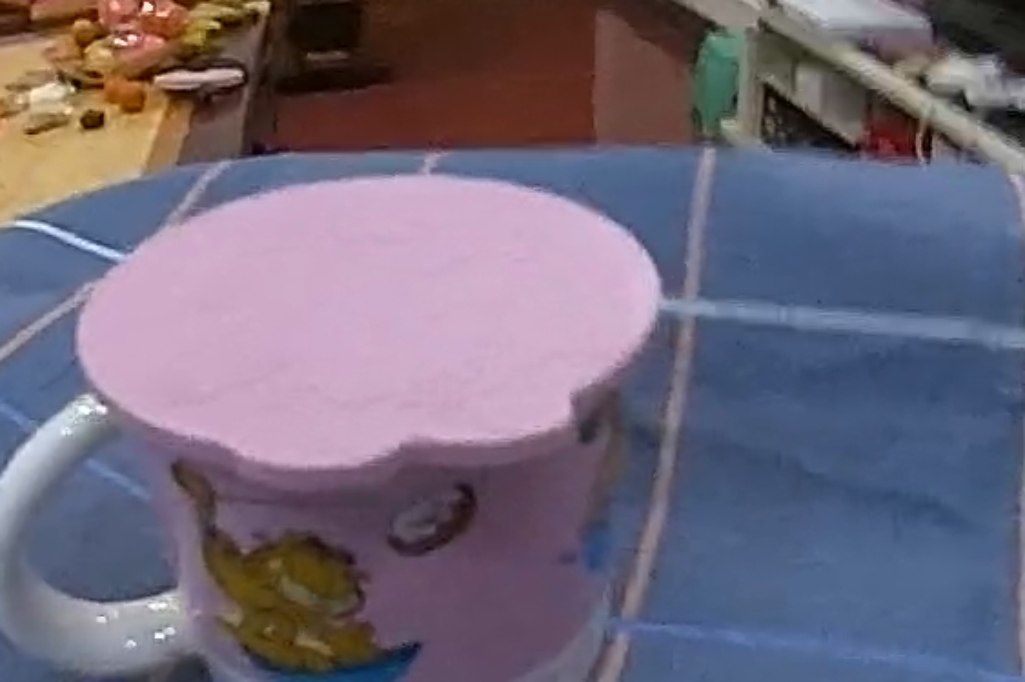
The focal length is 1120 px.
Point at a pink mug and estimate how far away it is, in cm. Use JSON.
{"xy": [366, 382], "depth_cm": 16.9}
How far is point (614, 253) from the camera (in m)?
0.20
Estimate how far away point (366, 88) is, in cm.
318.9
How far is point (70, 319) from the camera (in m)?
0.31
